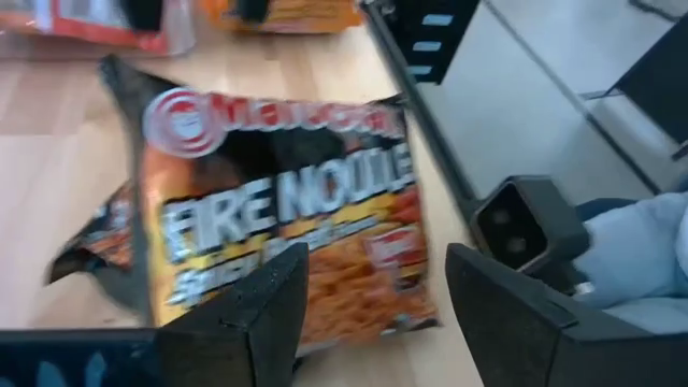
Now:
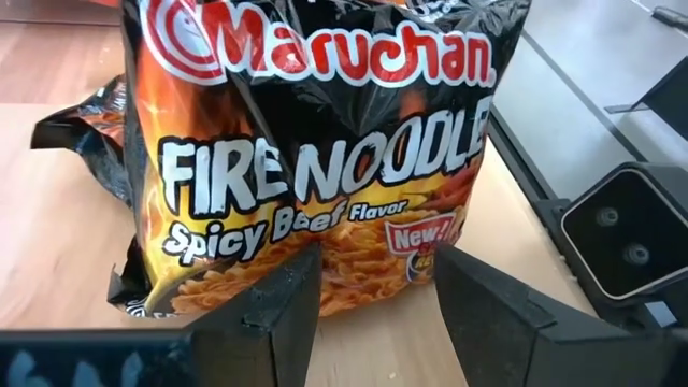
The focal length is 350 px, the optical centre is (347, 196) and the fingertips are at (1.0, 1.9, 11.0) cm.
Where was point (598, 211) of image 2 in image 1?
[496, 213]
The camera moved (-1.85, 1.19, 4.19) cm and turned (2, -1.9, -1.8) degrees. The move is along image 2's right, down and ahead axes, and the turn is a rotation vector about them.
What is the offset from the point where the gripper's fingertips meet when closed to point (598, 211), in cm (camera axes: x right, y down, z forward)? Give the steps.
Match in image 1: (496, 213)
Lens distortion: small
Without the rotation = (496, 213) rotated by (-2, 1.9, 1.8) degrees = (509, 231)
Shift in x = 509 - 598 = -89 px
Pixels from centre = 509 - 347 = 162 px
Depth = (focal length × move right - pixels from centre × move ahead) / shift = (350 × (-1.85) - 162 × 4.19) / (-89) = (-647.5 - 678.78) / (-89) = -1326.28 / (-89) = 14.9 cm
Right of the camera ≈ 10.9 cm
Down from the camera ≈ 0.6 cm
Offset = (right, down, depth) - fingertips = (10.9, 0.6, 14.9) - (1.0, 1.9, 11.0) = (9.9, -1.3, 3.9) cm
Would the fingertips close on that exact spot? no
